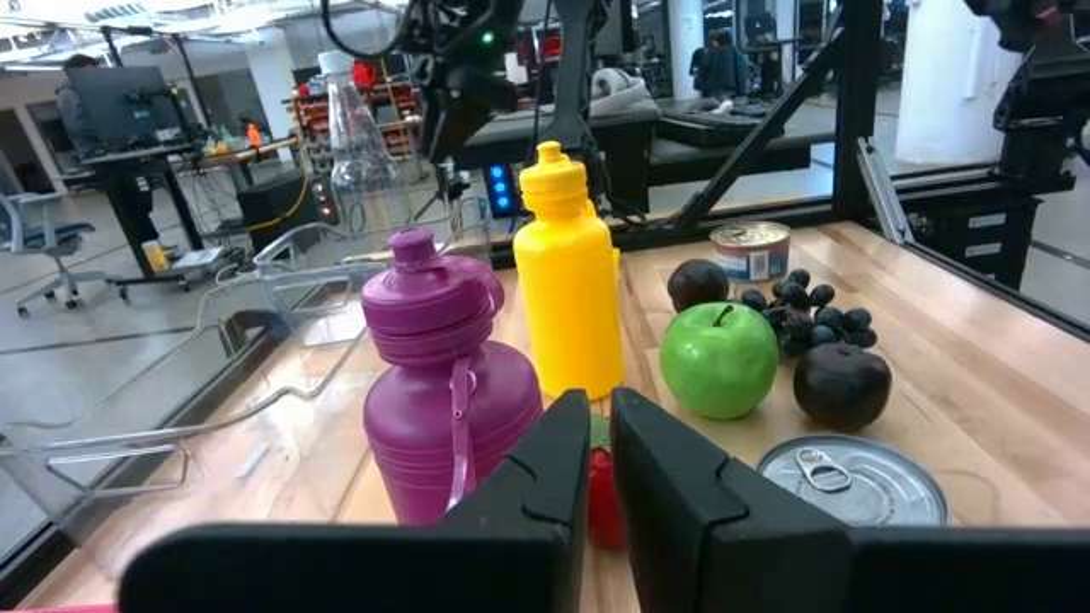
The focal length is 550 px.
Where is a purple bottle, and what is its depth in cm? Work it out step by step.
Position in the image: (452, 406)
Edge pixels: (367, 395), (503, 344)
Size in the image = √((503 - 367)² + (395 - 344)²) = 145 px
Physical size ≈ 5.6 cm
Distance from the camera = focal length · physical size / size in the image = 550 · 5.6 / 145 = 21.2 cm
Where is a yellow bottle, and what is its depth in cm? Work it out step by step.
Position in the image: (566, 257)
Edge pixels: (544, 144), (590, 395)
Size in the image = √((590 - 544)² + (395 - 144)²) = 255 px
Physical size ≈ 19.3 cm
Distance from the camera = focal length · physical size / size in the image = 550 · 19.3 / 255 = 41.6 cm
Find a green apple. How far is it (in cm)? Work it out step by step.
Position in the image: (721, 355)
Edge pixels: (661, 360), (777, 360)
Size in the image = 777 - 661 = 116 px
Physical size ≈ 7.6 cm
Distance from the camera = focal length · physical size / size in the image = 550 · 7.6 / 116 = 36.0 cm
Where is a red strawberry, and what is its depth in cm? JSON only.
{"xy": [603, 509], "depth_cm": 28.3}
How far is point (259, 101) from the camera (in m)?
4.776
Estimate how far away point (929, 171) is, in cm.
81.9
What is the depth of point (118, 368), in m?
2.953
